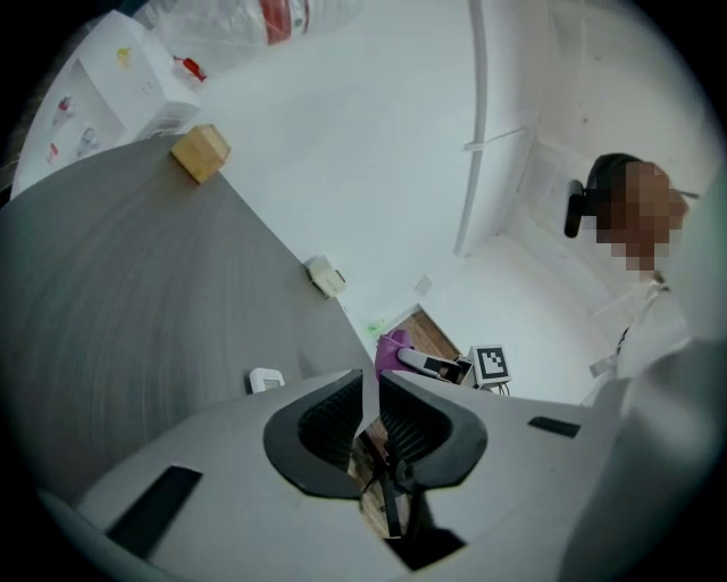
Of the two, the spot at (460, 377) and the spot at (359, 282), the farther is the spot at (359, 282).
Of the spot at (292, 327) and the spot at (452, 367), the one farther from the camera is the spot at (292, 327).
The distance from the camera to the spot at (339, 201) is 75 centimetres.
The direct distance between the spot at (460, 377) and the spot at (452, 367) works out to 2 centimetres.
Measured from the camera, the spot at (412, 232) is 119 centimetres away.
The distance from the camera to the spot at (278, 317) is 34 centimetres.
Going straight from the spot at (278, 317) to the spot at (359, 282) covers 96 centimetres.
